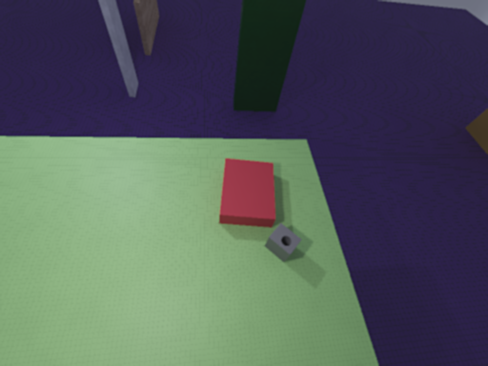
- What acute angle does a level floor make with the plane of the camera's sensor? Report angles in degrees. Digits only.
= 35
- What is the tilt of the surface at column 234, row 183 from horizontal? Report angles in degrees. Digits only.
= 0
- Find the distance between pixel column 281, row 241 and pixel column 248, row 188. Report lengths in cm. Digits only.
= 16
